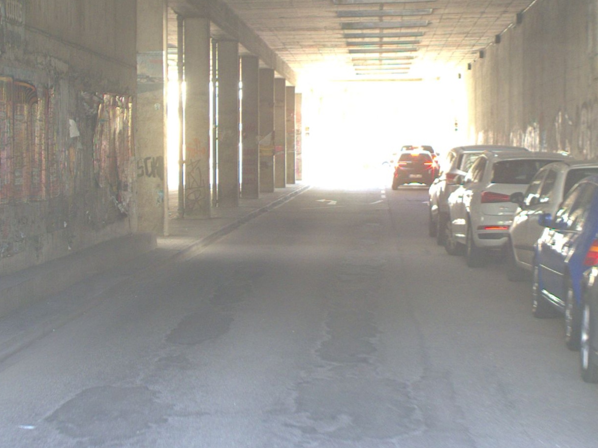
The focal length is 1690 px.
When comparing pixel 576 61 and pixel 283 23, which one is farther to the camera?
pixel 283 23

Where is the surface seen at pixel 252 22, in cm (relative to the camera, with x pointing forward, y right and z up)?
(4121, -115, 491)

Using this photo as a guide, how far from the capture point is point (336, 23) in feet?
148

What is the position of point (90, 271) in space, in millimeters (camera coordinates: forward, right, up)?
(17899, -2221, -501)

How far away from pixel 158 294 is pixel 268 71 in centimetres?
3084

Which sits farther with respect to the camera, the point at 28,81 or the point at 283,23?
the point at 283,23

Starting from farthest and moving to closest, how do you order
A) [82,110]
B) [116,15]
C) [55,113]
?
[116,15] > [82,110] > [55,113]

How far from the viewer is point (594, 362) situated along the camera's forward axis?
1184 centimetres

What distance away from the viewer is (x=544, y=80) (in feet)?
134

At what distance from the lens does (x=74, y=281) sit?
16991 mm

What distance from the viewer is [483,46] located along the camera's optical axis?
57.0 metres

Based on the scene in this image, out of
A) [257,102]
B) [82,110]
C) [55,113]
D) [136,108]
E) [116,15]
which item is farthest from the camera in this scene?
[257,102]

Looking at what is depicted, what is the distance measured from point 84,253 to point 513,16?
2660cm

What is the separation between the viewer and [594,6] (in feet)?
100

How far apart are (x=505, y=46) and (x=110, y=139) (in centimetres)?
3540

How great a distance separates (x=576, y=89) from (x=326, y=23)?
12.6 metres

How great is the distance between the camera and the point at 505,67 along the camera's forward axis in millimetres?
54875

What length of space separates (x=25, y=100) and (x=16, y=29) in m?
0.77

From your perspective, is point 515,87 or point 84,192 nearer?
point 84,192

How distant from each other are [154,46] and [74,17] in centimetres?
937

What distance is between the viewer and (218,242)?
2754 centimetres

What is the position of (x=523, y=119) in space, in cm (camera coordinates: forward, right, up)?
(4718, 628, 290)

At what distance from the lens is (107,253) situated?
19.2 m
